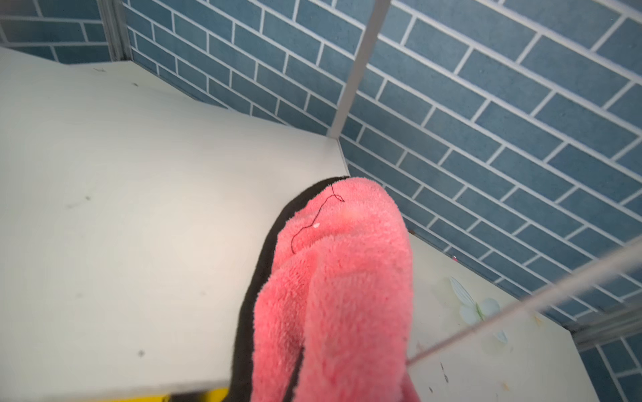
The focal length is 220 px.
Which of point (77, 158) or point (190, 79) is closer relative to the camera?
point (77, 158)

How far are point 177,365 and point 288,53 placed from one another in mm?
481

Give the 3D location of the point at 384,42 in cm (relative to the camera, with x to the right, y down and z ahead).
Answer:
(9.7, -25.0, 36.4)

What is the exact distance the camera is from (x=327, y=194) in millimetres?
137

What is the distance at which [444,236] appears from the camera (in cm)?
48.3

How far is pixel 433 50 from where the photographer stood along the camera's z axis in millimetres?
343

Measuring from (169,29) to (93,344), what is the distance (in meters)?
0.649

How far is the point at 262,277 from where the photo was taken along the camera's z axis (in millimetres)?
118

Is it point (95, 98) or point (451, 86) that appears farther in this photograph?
point (451, 86)

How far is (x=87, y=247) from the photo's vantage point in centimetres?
9.9

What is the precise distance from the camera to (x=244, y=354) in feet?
0.299

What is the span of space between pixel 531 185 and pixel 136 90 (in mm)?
542

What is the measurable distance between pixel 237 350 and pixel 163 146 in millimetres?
140

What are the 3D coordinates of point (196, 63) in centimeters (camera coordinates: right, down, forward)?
(-29.5, -31.2, 52.0)

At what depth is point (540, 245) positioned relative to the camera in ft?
1.360

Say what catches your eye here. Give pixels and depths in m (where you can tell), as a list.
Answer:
- bare board (121, 208): 0.117 m
- cloth (340, 278)

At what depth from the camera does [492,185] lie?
1.308 ft

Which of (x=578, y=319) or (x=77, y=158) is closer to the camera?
(x=77, y=158)
